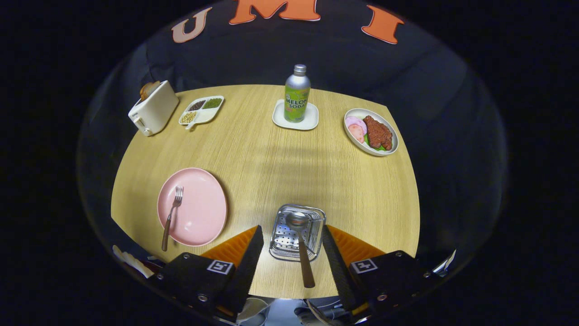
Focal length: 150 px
Which is nearer to the camera, would you say: the spot at pixel (225, 87) or the spot at pixel (353, 202)? -> The spot at pixel (353, 202)
Quick one: the spot at pixel (334, 183) nearer the lens than the spot at pixel (380, 91)? True or false? -> True
What is the depth value of the spot at pixel (212, 202)? Roughly is fine. -> About 288 millimeters
How far does the spot at pixel (327, 126) lie from the point of view of this shot? Roughly is fine. -> About 421 millimeters
What's the z-distance of the spot at pixel (181, 151) from the camera? Roughly is fine. -> About 349 millimeters
